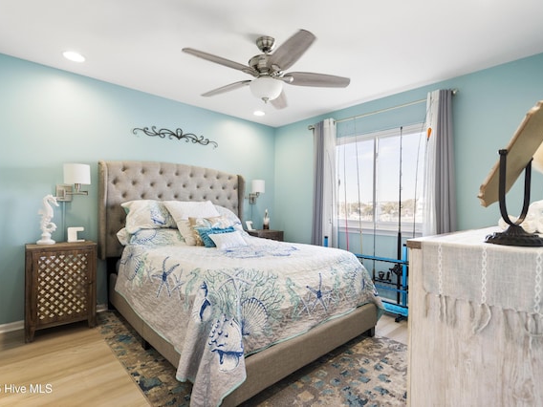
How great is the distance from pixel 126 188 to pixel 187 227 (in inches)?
35.0

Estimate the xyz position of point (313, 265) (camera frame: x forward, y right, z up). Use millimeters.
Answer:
(2124, 309, -457)

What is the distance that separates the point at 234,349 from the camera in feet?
4.72

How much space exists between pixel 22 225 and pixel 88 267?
73cm

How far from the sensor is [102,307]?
3.11 metres

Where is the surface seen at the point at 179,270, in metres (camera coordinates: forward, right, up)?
(1.91, -0.61, -0.45)

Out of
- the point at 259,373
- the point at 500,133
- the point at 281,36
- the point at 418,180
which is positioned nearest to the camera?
the point at 259,373

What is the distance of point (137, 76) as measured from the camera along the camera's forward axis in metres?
3.04

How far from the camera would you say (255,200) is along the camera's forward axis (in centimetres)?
465

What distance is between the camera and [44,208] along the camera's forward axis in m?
2.69

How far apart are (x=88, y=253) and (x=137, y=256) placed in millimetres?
546

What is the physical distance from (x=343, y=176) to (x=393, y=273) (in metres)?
1.40

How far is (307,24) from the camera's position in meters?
2.13

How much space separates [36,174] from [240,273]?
2431 mm

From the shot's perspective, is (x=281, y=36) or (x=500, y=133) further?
(x=500, y=133)

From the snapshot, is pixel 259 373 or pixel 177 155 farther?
pixel 177 155

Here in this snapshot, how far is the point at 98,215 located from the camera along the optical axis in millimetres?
3060

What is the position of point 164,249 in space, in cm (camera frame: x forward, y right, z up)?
(255, -95, -41)

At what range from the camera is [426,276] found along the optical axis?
2.98 feet

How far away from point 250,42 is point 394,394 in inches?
107

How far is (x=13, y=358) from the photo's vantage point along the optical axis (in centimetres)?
214

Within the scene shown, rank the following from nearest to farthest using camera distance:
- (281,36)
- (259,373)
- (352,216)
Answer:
(259,373)
(281,36)
(352,216)

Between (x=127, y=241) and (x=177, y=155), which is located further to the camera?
(x=177, y=155)
